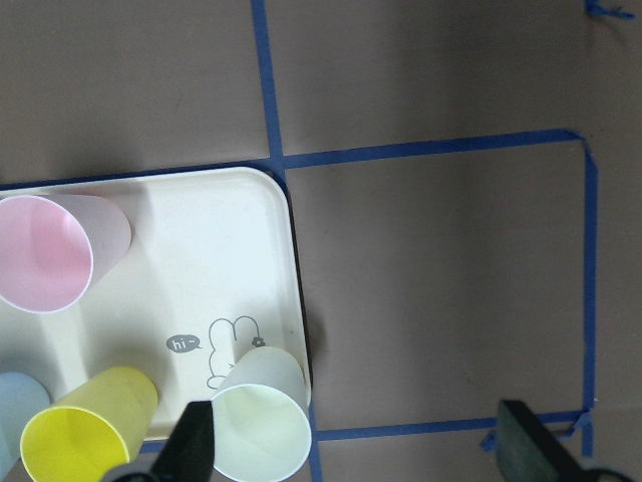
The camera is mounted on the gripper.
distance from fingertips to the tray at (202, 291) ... 0.249 metres.
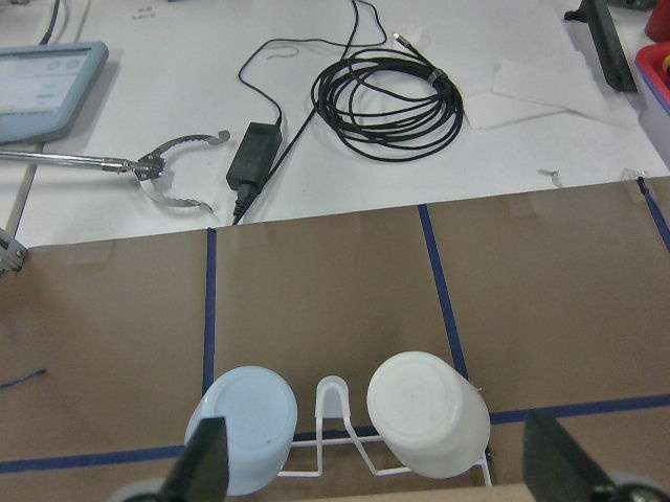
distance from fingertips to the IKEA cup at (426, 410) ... 0.137 metres.
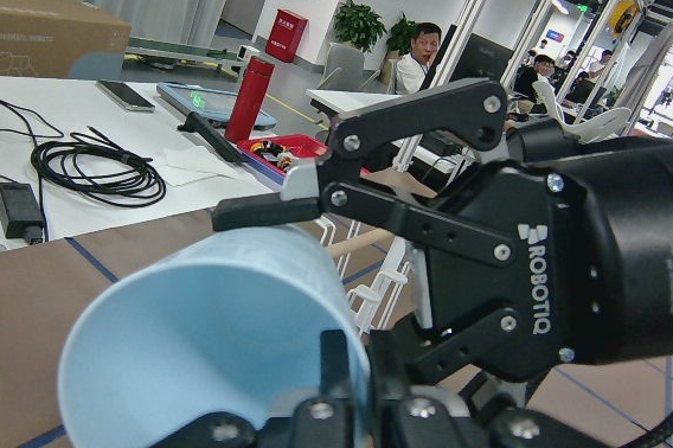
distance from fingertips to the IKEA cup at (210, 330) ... 0.074 metres.
